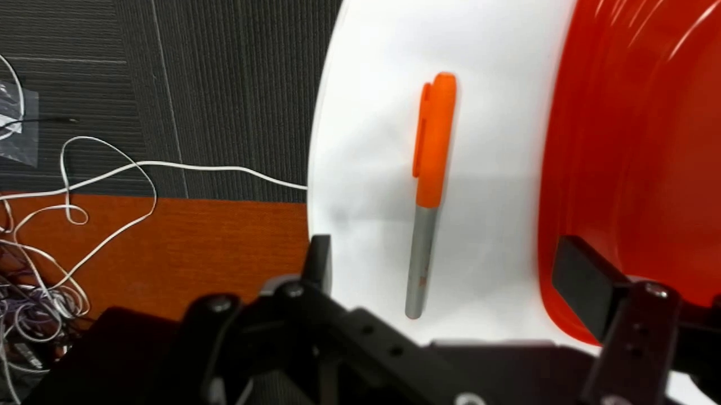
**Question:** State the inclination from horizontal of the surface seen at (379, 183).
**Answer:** About 0°.

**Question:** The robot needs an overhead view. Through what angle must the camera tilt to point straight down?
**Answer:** About 27°.

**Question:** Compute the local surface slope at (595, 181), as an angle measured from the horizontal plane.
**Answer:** About 4°.

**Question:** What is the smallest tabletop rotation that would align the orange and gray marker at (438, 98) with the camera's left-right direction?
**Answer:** About 88°.

